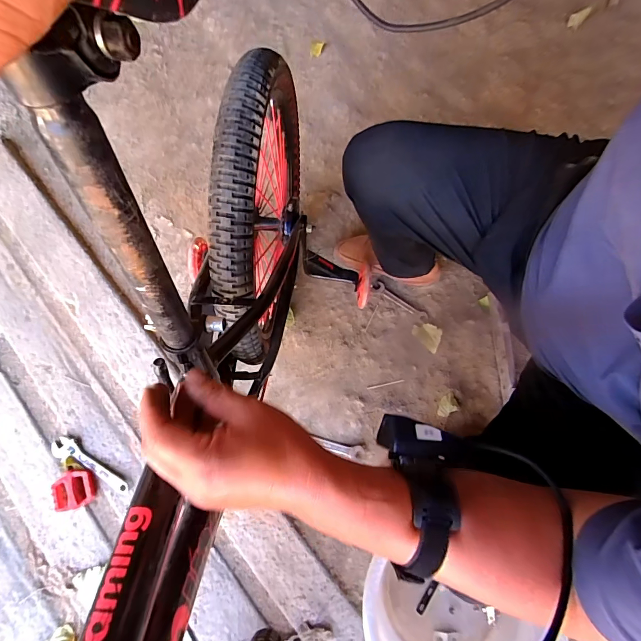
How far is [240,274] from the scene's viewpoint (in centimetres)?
43.5

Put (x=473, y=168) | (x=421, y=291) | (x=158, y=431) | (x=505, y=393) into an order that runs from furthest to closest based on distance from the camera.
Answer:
(x=421, y=291) → (x=505, y=393) → (x=473, y=168) → (x=158, y=431)

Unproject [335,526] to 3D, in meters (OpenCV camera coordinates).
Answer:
(0.011, 0.152, 0.264)

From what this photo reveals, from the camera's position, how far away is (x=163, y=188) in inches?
37.89

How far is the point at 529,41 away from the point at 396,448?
1.318m

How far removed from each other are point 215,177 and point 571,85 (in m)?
1.145

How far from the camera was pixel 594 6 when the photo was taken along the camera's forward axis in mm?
1063

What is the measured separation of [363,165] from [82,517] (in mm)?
866

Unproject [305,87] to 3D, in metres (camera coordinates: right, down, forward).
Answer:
(-0.043, -0.680, 1.044)

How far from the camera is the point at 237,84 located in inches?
16.28

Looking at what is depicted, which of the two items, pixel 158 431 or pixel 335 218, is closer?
pixel 158 431

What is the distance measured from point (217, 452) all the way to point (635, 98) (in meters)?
1.357

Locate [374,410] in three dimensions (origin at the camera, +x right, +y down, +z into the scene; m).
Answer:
(0.125, 0.208, 0.831)

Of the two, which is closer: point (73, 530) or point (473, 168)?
point (473, 168)

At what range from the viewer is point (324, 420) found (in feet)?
2.671

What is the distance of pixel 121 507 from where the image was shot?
2.425 feet

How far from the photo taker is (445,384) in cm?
82.8

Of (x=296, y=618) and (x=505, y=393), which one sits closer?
(x=296, y=618)

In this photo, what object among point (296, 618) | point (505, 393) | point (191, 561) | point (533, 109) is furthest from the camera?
point (533, 109)

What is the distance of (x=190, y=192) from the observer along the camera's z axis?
0.958m

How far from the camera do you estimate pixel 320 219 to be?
37.27 inches

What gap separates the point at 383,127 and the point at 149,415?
1.383 feet

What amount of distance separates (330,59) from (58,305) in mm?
1004
